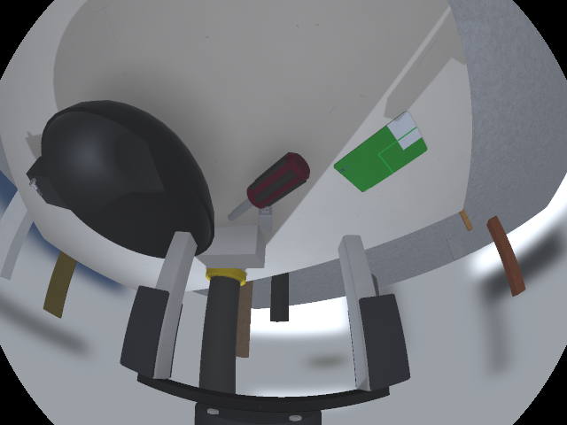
**How far to the left or right of where the gripper is pointing is the screwdriver?**
The arm's lateral step to align the jaws with the screwdriver is 6mm to the right.

**Along the direction of approach, how far does the block at pixel (236, 248) lie ahead of the tips?**
The approach-axis offset between the TCP and the block at pixel (236, 248) is 50mm.

**What is the forward (approach-axis) distance from the jaw tips to the bowl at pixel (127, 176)?**
Along the tool axis, the bowl sits beyond the tool tip by 69mm.

**tcp to the spot at pixel (391, 42) along the approach axis, how far**
The approach-axis offset between the TCP and the spot at pixel (391, 42) is 57mm.

**Does aligning the hand with the block at pixel (236, 248) involve moving right? (Y/N)**
N.

**Does aligning the hand with the card involve moving right? (Y/N)**
Y.

